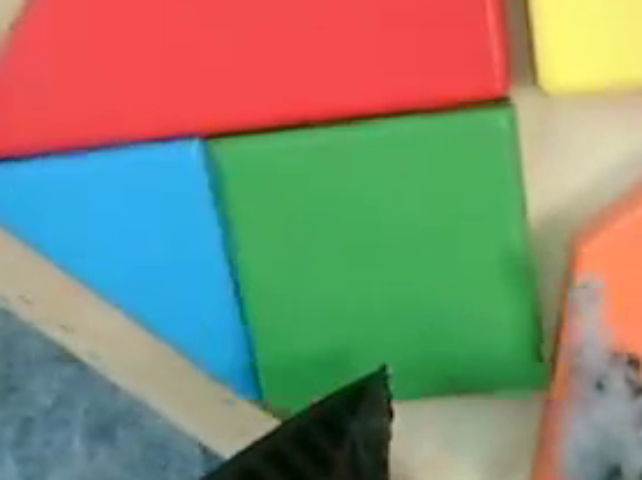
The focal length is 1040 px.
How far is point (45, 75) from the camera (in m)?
0.119
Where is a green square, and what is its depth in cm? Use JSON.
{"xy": [377, 234], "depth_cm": 12.0}
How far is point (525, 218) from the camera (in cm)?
11.9
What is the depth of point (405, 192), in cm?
11.8
